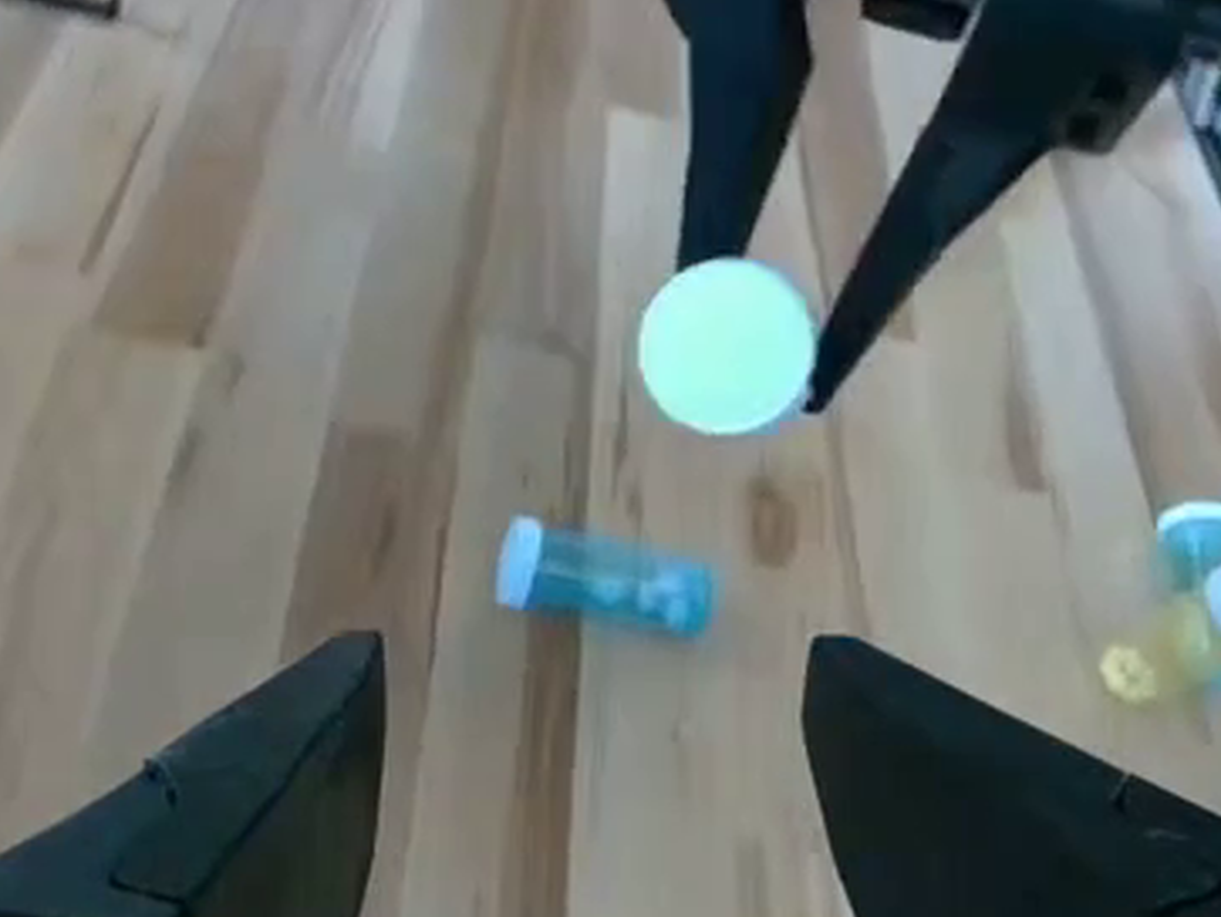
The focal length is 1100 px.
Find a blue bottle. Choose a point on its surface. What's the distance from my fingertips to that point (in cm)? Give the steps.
Where the fingertips would meet: at (617, 689), depth ≈ 11.0 cm
Blue bottle: at (605, 584), depth ≈ 33.0 cm
Ahead = object depth - fingertip depth = 33.0 - 11.0 = 22.0 cm
Right of the fingertips ≈ 1.7 cm
Down from the fingertips ≈ 0.7 cm
Distance = sqrt(ahead^2 + right^2 + down^2) = sqrt(22.0^2 + 1.7^2 + 0.7^2) = 22.1 cm
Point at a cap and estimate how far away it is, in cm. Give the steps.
Pixel: (730, 352)
Opposite edges: (639, 345), (814, 345)
Apparent size = 814 - 639 = 175 px
Actual size ≈ 2.7 cm
Depth = focal length * actual size / apparent size = 1100 * 2.7 / 175 = 17.0 cm
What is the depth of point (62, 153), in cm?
39.0
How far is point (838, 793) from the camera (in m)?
0.10
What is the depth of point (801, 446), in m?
0.39
